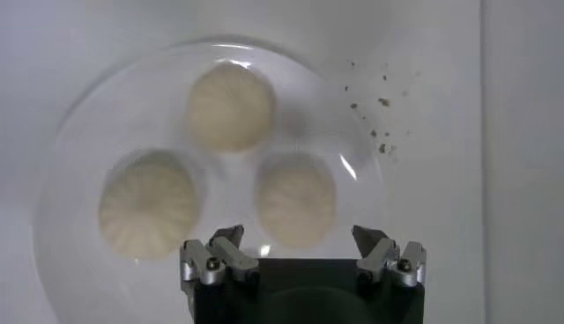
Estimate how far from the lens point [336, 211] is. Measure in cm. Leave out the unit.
30.8
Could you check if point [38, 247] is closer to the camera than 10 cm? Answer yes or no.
No.
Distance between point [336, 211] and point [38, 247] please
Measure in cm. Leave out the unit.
26.9
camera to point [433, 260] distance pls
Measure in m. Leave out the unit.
0.340
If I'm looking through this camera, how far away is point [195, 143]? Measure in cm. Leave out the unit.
27.5
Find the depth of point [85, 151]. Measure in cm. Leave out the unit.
24.4
